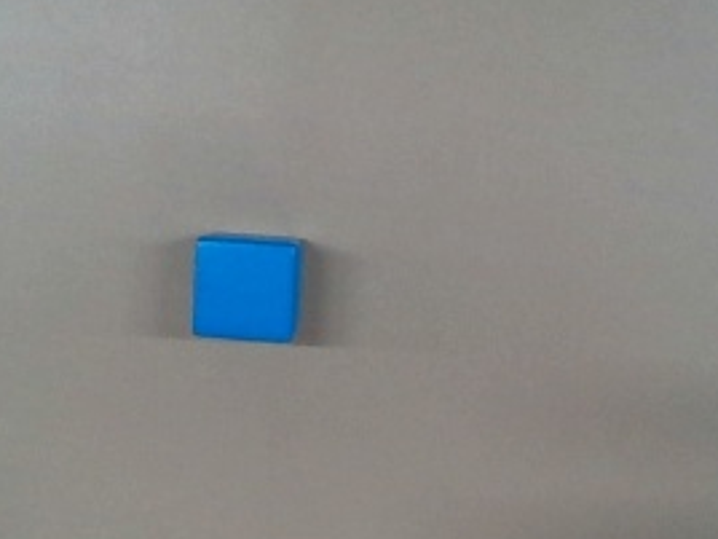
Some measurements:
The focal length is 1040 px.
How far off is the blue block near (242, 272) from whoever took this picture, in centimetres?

51.6

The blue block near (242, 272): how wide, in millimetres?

53

